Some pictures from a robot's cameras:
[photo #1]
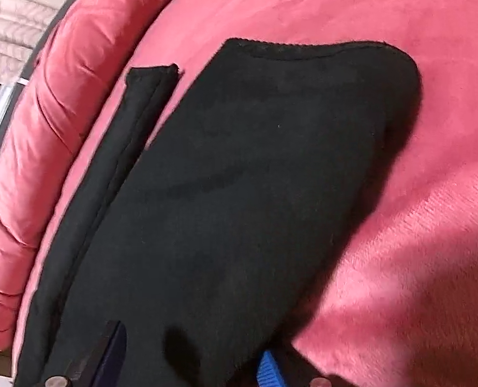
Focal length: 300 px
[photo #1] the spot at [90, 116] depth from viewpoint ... 55.6 cm.
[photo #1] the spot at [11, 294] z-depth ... 56.1 cm.
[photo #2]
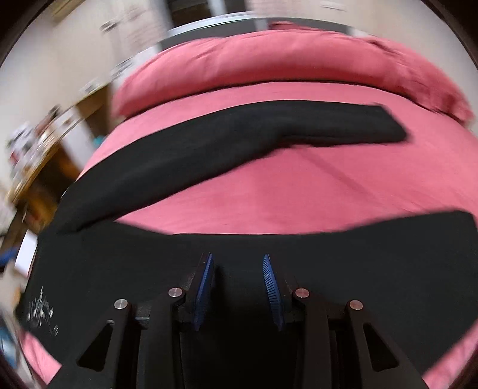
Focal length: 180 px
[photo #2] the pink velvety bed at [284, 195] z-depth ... 19.4 cm.
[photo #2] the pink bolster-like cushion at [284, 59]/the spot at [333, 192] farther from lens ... The pink bolster-like cushion at [284, 59].
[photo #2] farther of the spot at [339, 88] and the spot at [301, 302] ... The spot at [339, 88].
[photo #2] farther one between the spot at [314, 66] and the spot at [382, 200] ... The spot at [314, 66].
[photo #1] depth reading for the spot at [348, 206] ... 9.7 cm.
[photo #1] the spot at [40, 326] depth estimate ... 24.8 cm.
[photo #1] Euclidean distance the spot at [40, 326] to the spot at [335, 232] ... 31.7 cm.
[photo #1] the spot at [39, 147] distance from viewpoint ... 51.3 cm.
